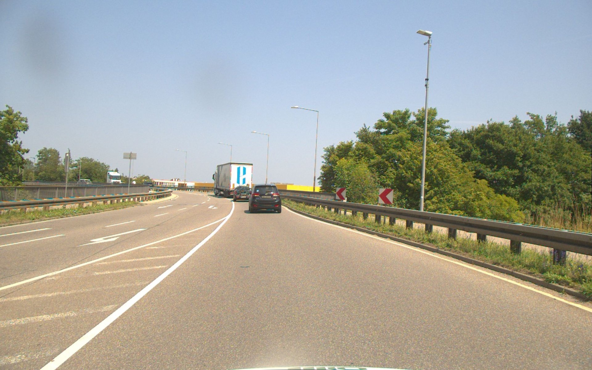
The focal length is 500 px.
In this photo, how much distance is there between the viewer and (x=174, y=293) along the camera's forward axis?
6.95 metres

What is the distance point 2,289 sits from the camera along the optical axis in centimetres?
726

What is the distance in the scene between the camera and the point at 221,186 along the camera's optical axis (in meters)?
65.2

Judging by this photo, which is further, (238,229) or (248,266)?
(238,229)

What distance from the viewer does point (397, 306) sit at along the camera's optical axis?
6.49m

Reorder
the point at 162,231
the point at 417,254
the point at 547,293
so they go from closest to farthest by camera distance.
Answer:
the point at 547,293, the point at 417,254, the point at 162,231

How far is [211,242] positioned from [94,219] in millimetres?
10738

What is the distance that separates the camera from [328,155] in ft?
159

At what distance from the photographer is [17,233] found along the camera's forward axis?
15.7m

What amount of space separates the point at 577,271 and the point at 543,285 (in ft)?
1.78

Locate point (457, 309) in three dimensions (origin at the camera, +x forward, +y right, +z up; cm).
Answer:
(632, 199, -154)

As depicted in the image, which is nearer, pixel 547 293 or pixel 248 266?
pixel 547 293

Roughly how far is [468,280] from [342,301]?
110 inches

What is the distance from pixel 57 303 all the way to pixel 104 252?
4.91 meters

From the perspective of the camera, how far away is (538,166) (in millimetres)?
41181

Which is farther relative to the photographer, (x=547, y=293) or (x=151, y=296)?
(x=547, y=293)

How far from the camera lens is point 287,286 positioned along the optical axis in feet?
24.8

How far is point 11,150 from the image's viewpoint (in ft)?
83.6

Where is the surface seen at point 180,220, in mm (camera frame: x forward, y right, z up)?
(21448, -5168, -1603)

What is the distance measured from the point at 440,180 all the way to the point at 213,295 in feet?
89.6

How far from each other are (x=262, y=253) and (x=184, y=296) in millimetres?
4344

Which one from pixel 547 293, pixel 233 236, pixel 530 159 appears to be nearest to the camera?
pixel 547 293

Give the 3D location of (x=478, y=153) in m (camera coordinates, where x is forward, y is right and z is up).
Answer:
(41.30, 14.77, 2.24)
